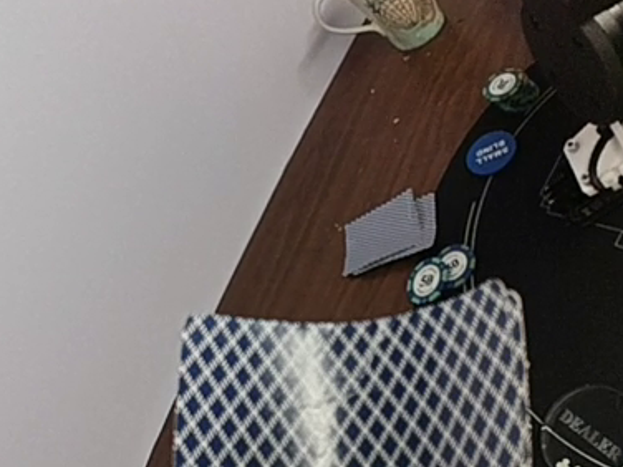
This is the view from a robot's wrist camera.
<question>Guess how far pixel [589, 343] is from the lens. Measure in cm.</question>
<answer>31.7 centimetres.</answer>
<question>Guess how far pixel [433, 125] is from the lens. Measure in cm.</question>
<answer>54.8 centimetres.</answer>
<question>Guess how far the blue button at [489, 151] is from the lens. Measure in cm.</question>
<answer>46.5 centimetres.</answer>
